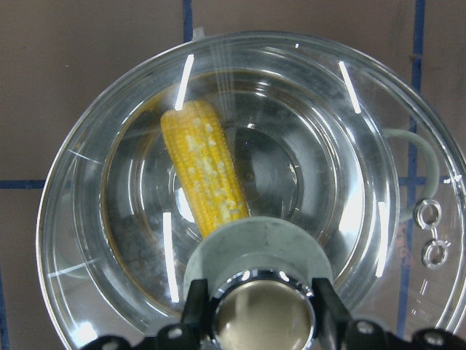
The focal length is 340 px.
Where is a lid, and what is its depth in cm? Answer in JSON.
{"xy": [342, 153], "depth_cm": 27.1}
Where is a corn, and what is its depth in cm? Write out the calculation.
Pixel: (191, 129)
Endpoints: (178, 176), (231, 156)
Size in pixels = √((231 - 178)² + (176 - 156)²) = 57 px
True size ≈ 4.9 cm
Distance = focal length · true size / size in pixels = 340 · 4.9 / 57 = 29.2 cm
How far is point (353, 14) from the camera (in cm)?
34.7
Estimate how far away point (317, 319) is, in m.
0.149
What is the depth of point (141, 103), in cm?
23.0
